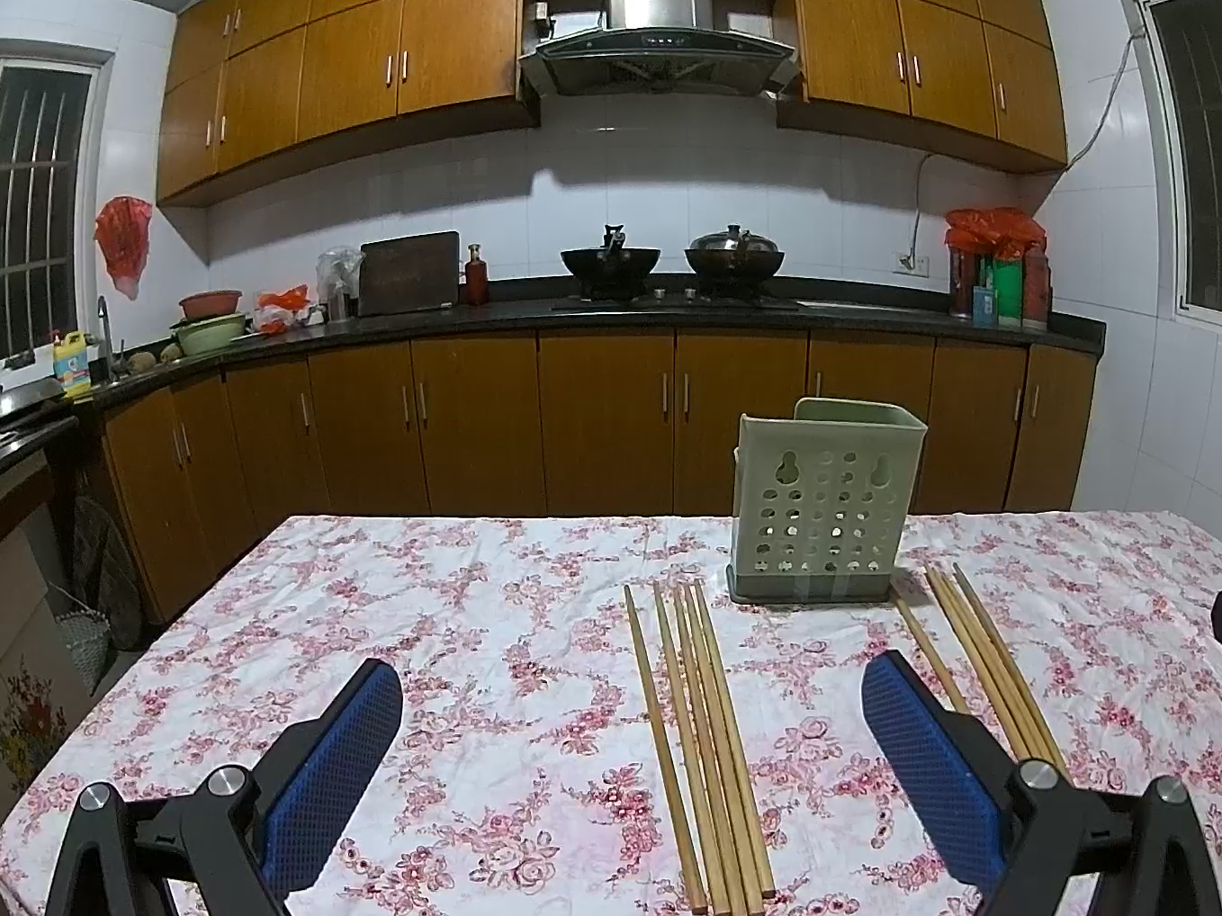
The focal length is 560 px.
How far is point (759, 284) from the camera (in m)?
1.655
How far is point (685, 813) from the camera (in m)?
0.238
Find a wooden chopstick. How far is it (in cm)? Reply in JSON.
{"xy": [716, 661], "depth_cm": 34.1}
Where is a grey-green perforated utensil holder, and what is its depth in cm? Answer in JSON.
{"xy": [826, 479], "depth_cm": 36.7}
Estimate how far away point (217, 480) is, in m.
1.494
